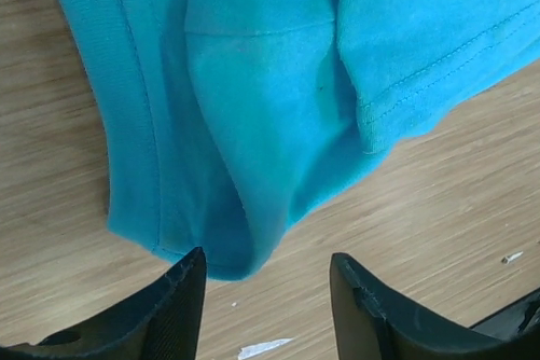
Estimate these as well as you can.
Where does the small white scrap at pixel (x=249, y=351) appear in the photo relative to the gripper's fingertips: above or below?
In the photo, the small white scrap at pixel (x=249, y=351) is below the gripper's fingertips.

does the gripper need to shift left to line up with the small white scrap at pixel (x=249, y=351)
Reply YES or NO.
YES

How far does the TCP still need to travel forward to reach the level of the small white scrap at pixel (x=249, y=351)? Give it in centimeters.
Approx. 1.0 cm.

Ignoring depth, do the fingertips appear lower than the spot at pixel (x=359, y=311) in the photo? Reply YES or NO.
NO.

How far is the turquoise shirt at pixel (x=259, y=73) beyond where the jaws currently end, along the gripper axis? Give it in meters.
That'd be 0.024 m.

